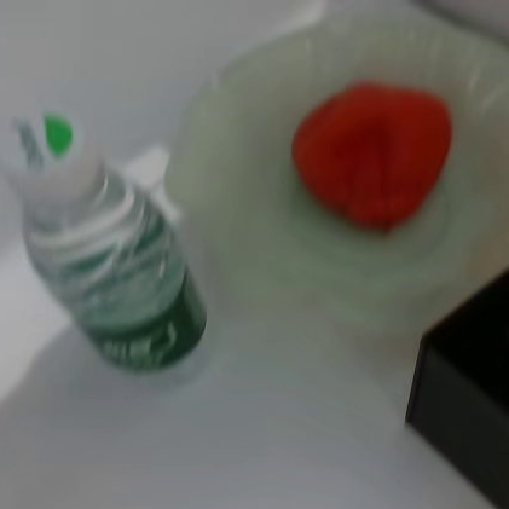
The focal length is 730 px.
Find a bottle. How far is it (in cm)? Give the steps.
Position in the image: (104, 250)
Opposite edges: (45, 282), (148, 198)
Size in pixels = sqrt((148 - 45)^2 + (282 - 198)^2) = 133 px
True size ≈ 5.3 cm
Distance = focal length * true size / size in pixels = 730 * 5.3 / 133 = 29.1 cm
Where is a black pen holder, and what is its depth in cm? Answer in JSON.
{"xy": [480, 399], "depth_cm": 26.4}
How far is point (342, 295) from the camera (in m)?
0.40
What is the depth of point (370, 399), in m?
0.37
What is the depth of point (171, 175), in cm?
39.2
